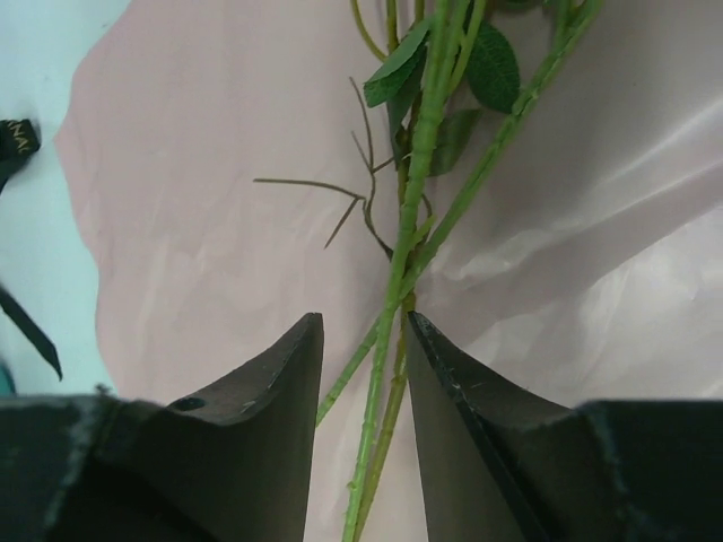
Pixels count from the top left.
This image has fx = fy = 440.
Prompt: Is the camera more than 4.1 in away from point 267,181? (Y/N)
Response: Y

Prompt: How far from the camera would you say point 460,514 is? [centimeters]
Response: 7.1 cm

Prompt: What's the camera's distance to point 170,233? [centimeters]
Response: 28.4 cm

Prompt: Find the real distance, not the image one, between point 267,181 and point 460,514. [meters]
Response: 0.195 m

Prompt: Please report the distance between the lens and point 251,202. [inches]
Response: 9.4 in

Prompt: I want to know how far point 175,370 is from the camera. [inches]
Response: 11.6 in

